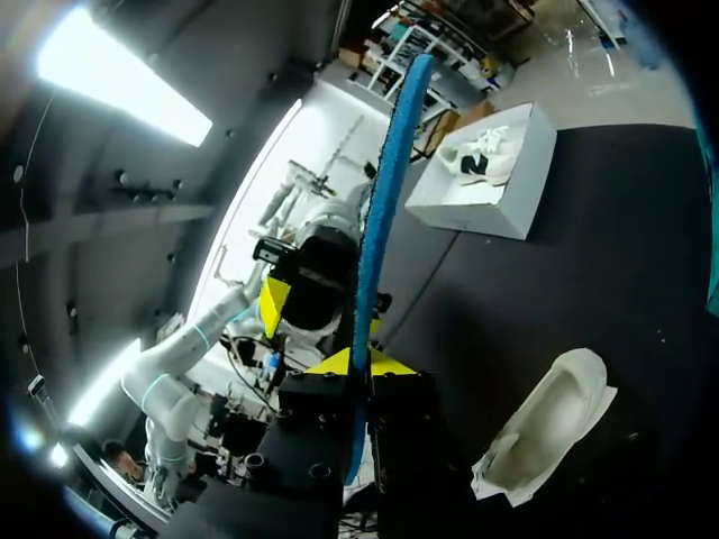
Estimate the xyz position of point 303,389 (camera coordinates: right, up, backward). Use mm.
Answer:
(-20, -43, -73)

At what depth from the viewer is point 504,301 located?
34.3 cm

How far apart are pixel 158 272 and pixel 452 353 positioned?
5.208 m

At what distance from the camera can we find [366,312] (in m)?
0.084

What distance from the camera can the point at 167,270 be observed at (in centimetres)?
379.7

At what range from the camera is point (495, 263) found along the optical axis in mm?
399

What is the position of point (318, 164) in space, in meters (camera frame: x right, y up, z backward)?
(-0.849, 1.975, -4.360)

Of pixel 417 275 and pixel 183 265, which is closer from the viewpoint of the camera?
pixel 417 275

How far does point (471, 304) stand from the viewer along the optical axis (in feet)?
1.345

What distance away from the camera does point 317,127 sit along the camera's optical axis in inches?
166.15

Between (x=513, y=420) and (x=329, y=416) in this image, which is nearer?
(x=329, y=416)

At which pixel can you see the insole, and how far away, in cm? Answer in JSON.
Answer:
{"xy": [388, 168], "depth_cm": 6.5}

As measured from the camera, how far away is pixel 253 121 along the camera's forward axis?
12.627 feet

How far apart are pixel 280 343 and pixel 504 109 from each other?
3.495 m

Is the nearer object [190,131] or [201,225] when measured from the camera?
[190,131]

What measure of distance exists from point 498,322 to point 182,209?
4254mm

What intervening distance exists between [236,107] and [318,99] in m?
1.732

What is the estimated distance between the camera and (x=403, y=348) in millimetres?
526
